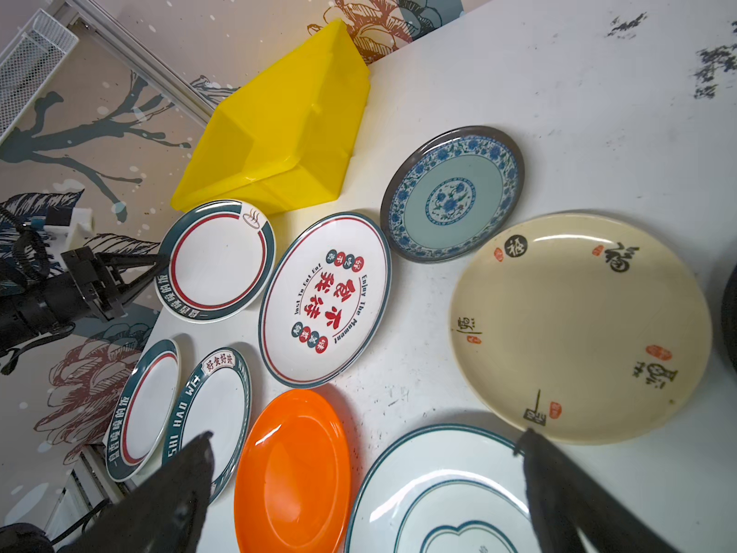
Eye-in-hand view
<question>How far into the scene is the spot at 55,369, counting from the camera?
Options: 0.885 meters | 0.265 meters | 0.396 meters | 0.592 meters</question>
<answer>0.592 meters</answer>
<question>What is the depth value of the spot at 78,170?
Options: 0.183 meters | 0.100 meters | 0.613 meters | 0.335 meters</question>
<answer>0.613 meters</answer>
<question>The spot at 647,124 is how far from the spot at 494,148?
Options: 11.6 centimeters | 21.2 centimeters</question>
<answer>11.6 centimeters</answer>
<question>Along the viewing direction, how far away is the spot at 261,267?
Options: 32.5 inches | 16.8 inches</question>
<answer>16.8 inches</answer>
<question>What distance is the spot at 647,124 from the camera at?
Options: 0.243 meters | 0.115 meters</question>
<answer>0.243 meters</answer>
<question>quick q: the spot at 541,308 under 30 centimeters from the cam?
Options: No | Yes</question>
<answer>Yes</answer>
